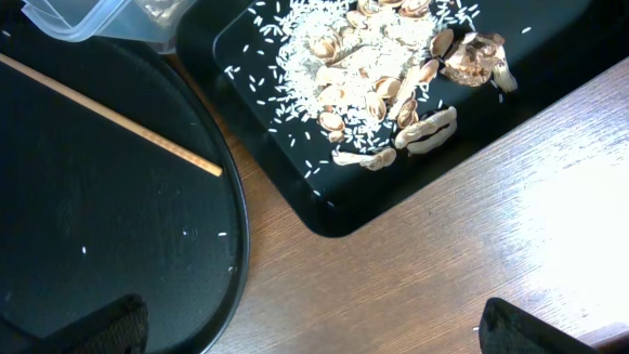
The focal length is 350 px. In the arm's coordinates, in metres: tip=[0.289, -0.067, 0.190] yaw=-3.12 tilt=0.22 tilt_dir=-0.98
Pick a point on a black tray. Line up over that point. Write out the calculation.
Black tray: at (590, 24)
Where the gripper would land: (342, 172)
Error right in the image ≈ 0.164 m
Error up in the image ≈ 0.106 m
Image right, in the arm's axes = (cos(yaw), sin(yaw)) = (cos(-3.12), sin(-3.12)) = (-1.000, -0.022)
Image up, in the arm's axes = (-sin(yaw), cos(yaw)) = (0.022, -1.000)
Move = error right · image right + error up · image up = 0.164 · (-1.000, -0.022) + 0.106 · (0.022, -1.000) = (-0.162, -0.110) m
Target = tip + move = (0.289, -0.067) + (-0.162, -0.110) = (0.127, -0.177) m
Distance to move = √((-0.162)² + (-0.110)²) = 0.196 m
Already lined up (within 0.02 m)? 0.196 ≥ 0.02, so no
